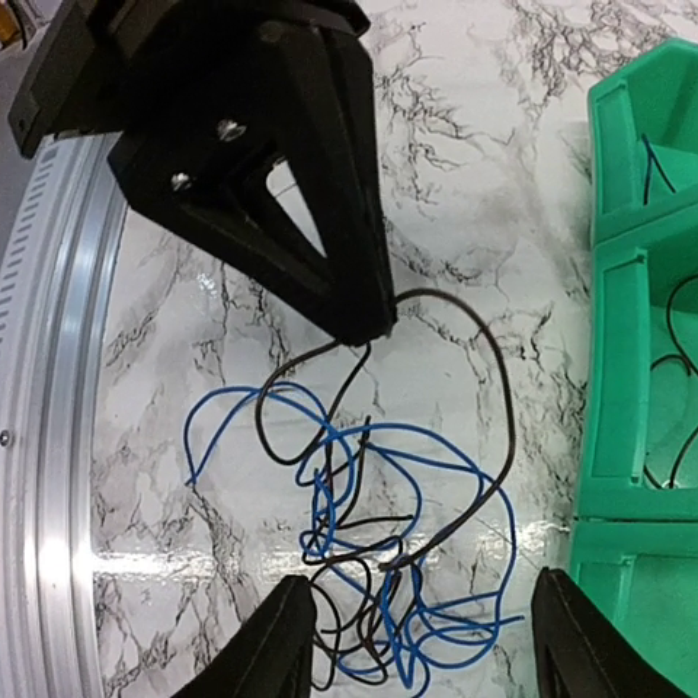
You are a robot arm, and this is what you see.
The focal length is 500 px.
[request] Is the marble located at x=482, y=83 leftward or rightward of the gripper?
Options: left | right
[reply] right
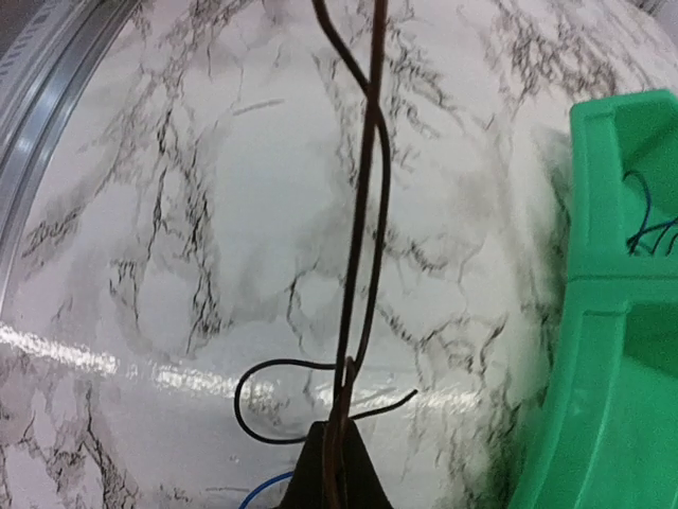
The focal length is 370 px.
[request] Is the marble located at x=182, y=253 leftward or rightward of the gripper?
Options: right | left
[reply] left
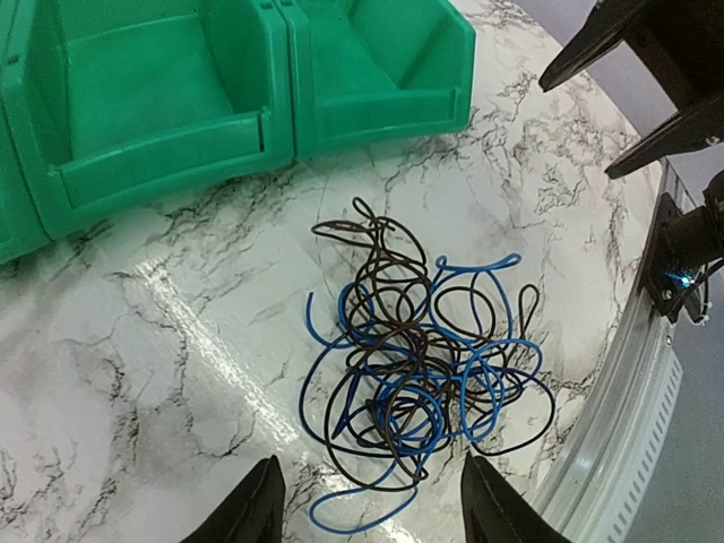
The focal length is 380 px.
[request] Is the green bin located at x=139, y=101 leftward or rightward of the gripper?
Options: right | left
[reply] left
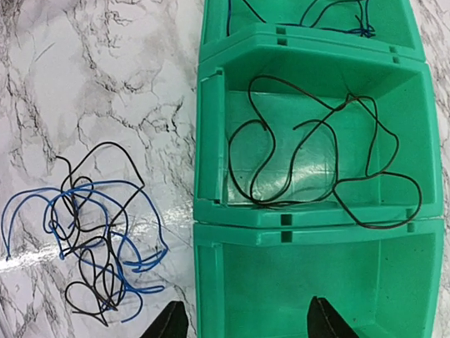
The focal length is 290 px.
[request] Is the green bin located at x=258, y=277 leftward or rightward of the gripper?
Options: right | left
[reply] right
